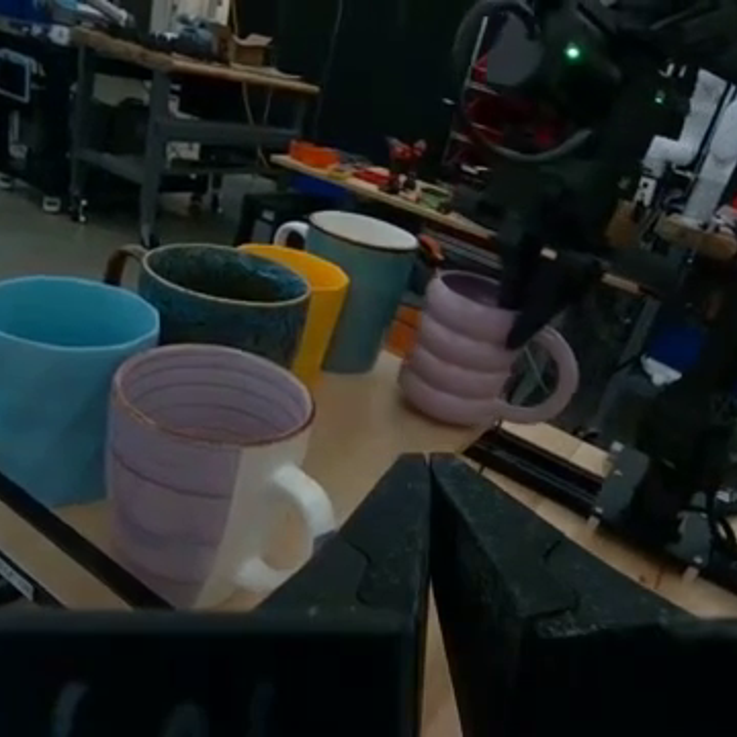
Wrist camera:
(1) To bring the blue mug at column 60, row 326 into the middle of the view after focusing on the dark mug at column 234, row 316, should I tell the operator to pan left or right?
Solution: Left.
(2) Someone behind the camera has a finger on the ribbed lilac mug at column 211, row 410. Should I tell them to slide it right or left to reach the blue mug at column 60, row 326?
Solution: Left.
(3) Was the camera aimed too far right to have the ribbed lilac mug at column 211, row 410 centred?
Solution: Yes.
